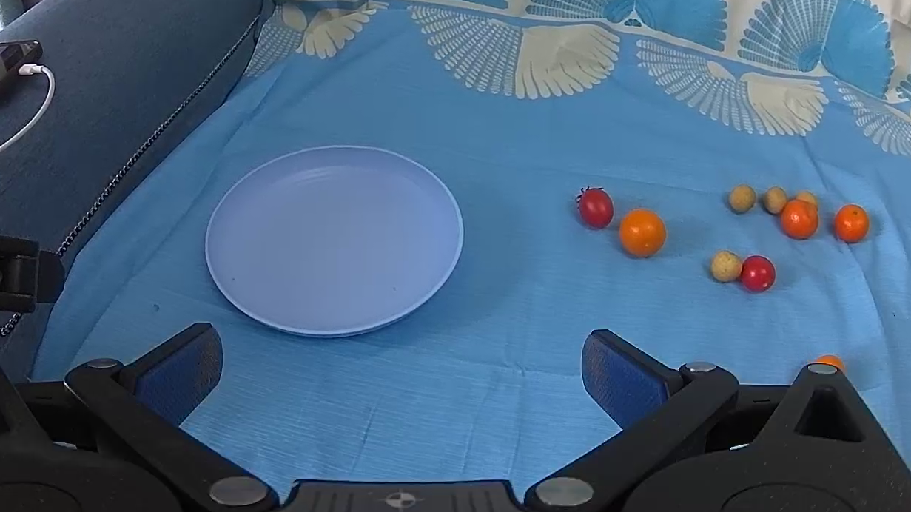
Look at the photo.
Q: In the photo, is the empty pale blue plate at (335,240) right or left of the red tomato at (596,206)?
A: left
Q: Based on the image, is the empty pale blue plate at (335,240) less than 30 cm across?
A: Yep.
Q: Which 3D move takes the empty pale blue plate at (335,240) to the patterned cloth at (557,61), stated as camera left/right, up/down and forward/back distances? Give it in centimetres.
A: 22.7 right, 18.9 up, 17.8 forward
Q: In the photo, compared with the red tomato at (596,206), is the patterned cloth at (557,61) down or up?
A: up
